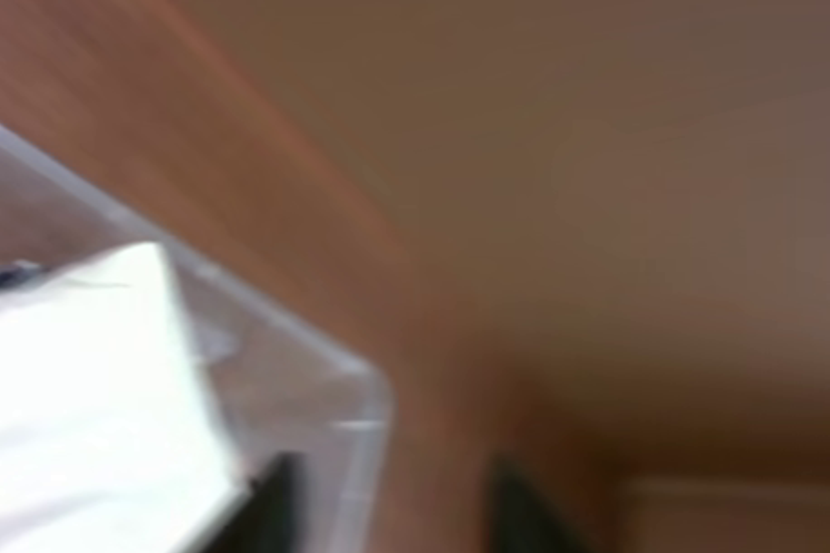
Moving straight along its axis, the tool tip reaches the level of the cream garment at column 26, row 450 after 10.3 centimetres.
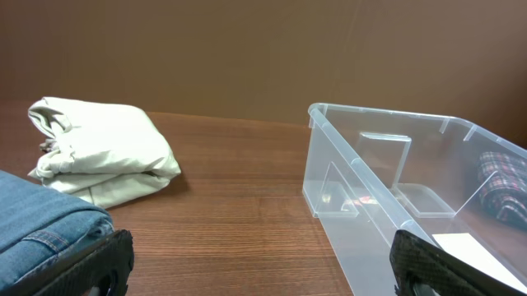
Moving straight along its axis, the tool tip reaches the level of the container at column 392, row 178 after 31.1 centimetres.
